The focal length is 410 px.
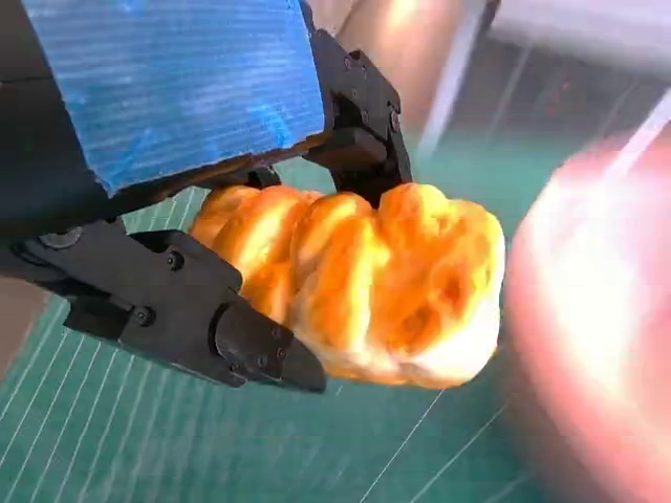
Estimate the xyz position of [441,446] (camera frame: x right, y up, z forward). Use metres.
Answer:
(0.052, -0.093, 0.197)

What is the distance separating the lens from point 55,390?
0.20 metres

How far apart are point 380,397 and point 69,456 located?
0.475 feet

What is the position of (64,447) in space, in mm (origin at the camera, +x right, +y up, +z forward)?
(-121, -87, 182)

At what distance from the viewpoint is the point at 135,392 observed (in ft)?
0.66

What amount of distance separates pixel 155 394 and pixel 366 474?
10.8cm

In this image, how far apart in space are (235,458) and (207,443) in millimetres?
15

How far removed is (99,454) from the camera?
182mm

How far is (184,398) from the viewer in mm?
201

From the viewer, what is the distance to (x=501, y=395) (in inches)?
8.50

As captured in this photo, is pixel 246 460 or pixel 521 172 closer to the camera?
pixel 246 460

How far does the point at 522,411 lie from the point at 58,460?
22.2 centimetres

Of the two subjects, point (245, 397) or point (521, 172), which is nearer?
point (245, 397)

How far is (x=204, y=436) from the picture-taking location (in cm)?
19.1

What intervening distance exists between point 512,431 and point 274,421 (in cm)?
11.9

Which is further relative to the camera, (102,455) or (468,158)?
(468,158)

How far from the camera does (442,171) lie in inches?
13.26

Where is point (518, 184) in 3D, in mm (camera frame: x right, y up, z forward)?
(151, 57, 335)

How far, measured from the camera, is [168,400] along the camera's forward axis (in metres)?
0.20

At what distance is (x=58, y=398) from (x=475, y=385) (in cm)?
20.9

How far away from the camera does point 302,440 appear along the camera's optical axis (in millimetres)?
193
